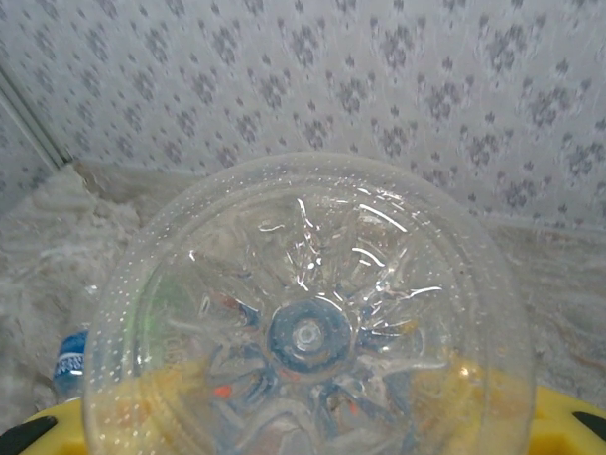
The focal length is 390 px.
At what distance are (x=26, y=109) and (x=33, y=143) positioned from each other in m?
0.070

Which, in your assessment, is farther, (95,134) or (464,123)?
(95,134)

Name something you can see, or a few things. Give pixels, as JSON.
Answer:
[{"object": "clear bottle", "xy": [306, 325]}]

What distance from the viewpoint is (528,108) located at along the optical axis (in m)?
0.443

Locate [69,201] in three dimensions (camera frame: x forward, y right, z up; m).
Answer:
(0.712, -0.428, 0.048)

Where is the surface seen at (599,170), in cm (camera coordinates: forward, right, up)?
(46.4, 36.3, 6.9)

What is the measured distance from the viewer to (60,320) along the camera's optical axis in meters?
0.523

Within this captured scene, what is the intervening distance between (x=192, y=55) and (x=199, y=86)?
1.91 inches

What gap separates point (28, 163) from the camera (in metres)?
0.799

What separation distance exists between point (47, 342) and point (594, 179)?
0.726m

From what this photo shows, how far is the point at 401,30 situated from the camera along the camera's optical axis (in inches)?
17.02

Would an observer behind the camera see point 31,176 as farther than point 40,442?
Yes

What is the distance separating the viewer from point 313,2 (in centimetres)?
44.5

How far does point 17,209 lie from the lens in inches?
28.24

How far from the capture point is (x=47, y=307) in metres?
0.542

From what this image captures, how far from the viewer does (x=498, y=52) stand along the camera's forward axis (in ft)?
1.354

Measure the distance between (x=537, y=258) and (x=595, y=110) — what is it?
183 mm

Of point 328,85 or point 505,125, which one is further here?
point 328,85
